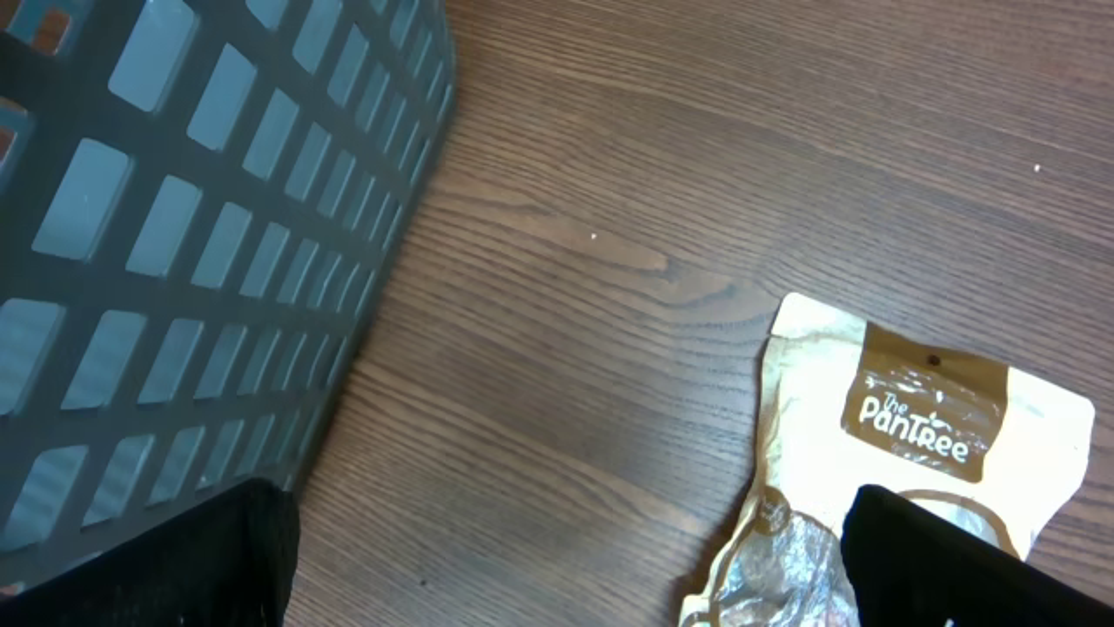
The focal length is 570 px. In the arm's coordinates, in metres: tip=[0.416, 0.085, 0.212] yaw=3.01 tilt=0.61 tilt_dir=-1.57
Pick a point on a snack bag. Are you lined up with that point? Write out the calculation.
Snack bag: pixel (892, 411)
Going straight down, the gripper lands at: (593, 433)
Gap right in the image ≈ 0.147 m
Gap up in the image ≈ 0.013 m
Image right, in the arm's axes = (cos(yaw), sin(yaw)) = (cos(3.01), sin(3.01)) = (-0.991, 0.131)
Image up, in the arm's axes = (-sin(yaw), cos(yaw)) = (-0.131, -0.991)
Move = gap right × image right + gap up × image up = 0.147 × (-0.991, 0.131) + 0.013 × (-0.131, -0.991) = (-0.147, 0.006) m
New position = tip + move = (0.416, 0.085) + (-0.147, 0.006) = (0.269, 0.091) m
Distance to move = √((-0.147)² + 0.006²) = 0.147 m
Lined up (within 0.02 m)? 0.147 ≥ 0.02, so no
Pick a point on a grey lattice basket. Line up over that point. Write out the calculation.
Grey lattice basket: pixel (221, 124)
Going straight down, the gripper lands at: (593, 433)
Gap right in the image ≈ -0.095 m
Gap up in the image ≈ 0.091 m
Image right, in the arm's axes = (cos(yaw), sin(yaw)) = (cos(3.01), sin(3.01)) = (-0.991, 0.131)
Image up, in the arm's axes = (-sin(yaw), cos(yaw)) = (-0.131, -0.991)
Move = gap right × image right + gap up × image up = -0.095 × (-0.991, 0.131) + 0.091 × (-0.131, -0.991) = (0.082, -0.103) m
New position = tip + move = (0.416, 0.085) + (0.082, -0.103) = (0.498, -0.018) m
Distance to move = √(0.082² + (-0.103)²) = 0.132 m
Lined up before the move (within 0.02 m)? 0.132 ≥ 0.02, so no
